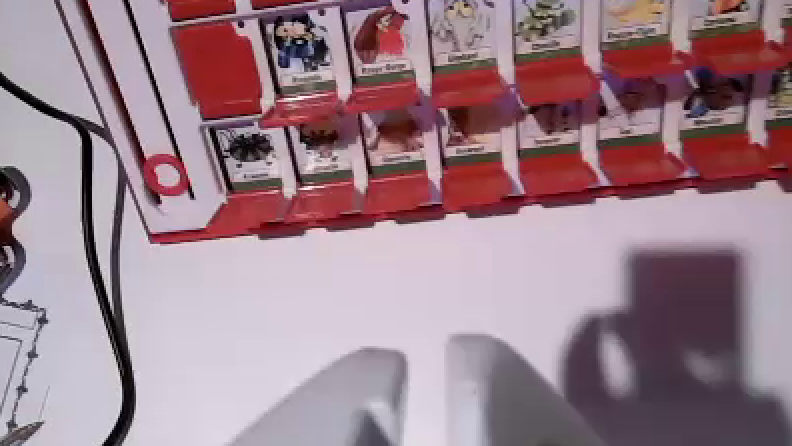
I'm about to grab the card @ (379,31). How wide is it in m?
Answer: 0.023 m
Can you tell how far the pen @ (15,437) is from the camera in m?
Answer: 0.314 m
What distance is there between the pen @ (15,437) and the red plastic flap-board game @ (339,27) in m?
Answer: 0.229 m
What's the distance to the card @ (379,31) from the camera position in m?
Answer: 0.263 m
